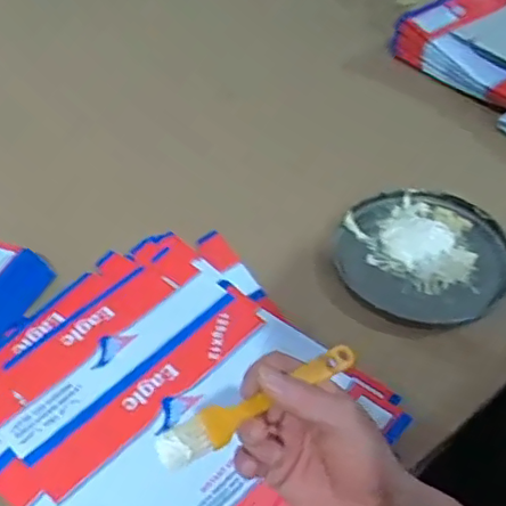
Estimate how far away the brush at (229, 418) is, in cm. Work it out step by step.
Edge pixels: (159, 459), (349, 347)
Physical span across the line of sight ≈ 12.9 cm
Span in pixels = √((349 − 159)² + (459 − 347)²) = 221 px
Focal length ≈ 640 px
Depth = focal length × physical span ÷ span in pixels = 640 × 12.9 ÷ 221 = 37.4 cm
